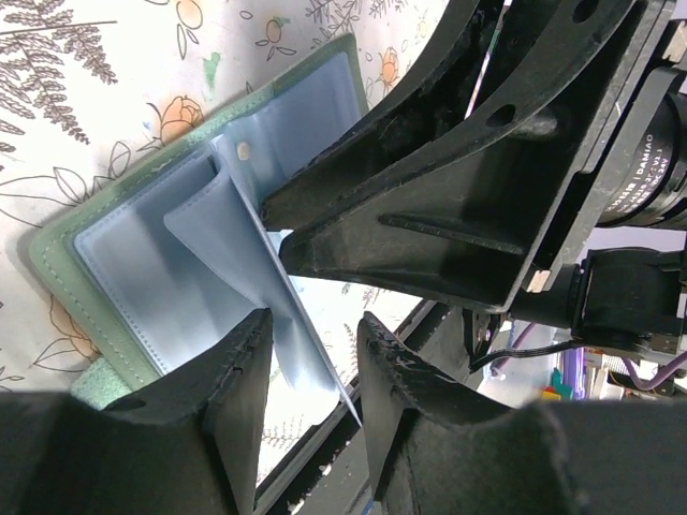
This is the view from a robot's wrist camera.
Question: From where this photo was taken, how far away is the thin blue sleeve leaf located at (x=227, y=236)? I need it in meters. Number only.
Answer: 0.15

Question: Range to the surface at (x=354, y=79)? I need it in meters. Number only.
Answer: 0.22

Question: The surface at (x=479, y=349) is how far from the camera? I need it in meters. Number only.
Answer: 0.41

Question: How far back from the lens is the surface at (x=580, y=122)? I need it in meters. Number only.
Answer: 0.14

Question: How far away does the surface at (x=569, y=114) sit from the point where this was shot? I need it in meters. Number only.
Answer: 0.14

